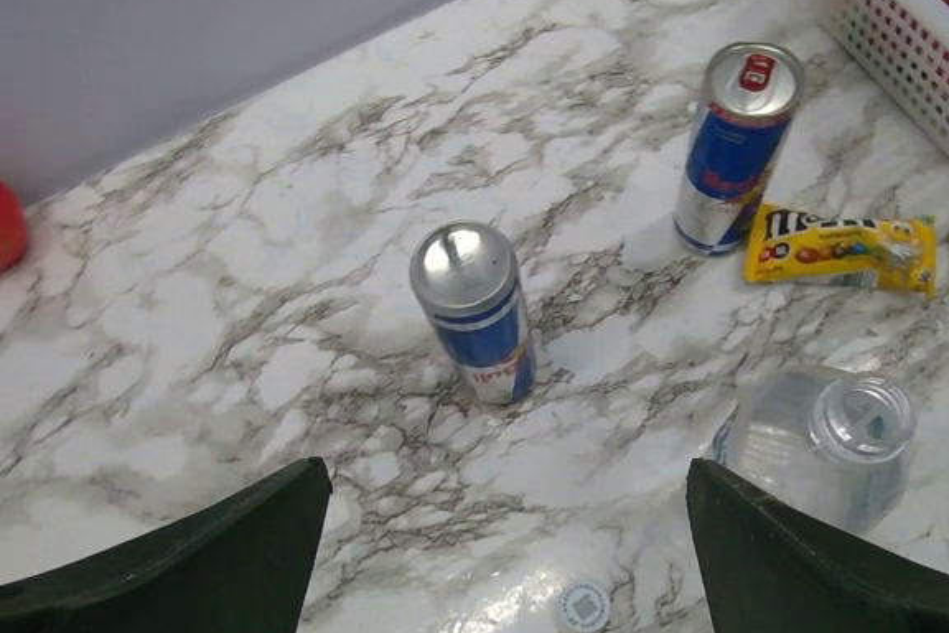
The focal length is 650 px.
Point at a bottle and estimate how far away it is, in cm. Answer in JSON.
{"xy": [818, 436], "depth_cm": 21.5}
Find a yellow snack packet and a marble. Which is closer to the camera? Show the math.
Yellow snack packet: at (793, 246), depth ≈ 41.4 cm
Marble: at (215, 323), depth ≈ 46.2 cm
Depths: 41.4 < 46.2
Answer: yellow snack packet
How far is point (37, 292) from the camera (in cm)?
48.5
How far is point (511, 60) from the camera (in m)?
0.525
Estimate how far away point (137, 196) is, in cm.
50.9
